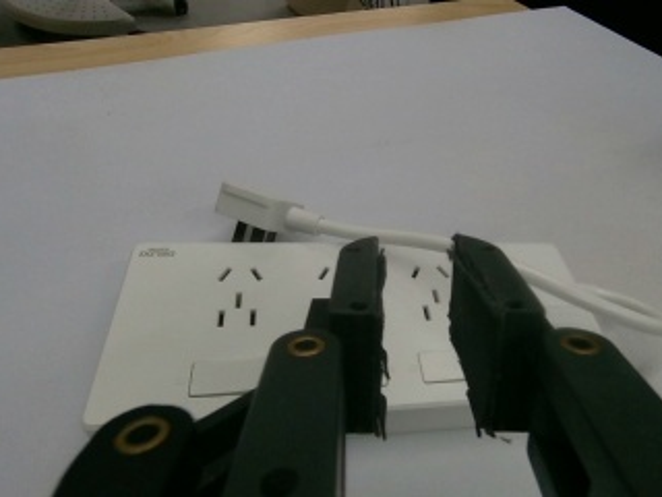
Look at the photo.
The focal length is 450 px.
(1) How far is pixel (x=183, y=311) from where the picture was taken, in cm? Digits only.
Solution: 19.1
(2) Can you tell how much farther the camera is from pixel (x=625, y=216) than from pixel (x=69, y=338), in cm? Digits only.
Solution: 8.6
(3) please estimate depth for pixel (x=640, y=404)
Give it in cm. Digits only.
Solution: 5.8
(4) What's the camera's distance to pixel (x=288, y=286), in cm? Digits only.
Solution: 20.3
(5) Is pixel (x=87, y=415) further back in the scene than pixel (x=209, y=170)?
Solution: No.
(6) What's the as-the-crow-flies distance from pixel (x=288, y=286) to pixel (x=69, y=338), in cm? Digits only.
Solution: 9.8
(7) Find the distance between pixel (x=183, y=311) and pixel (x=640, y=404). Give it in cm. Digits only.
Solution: 16.8
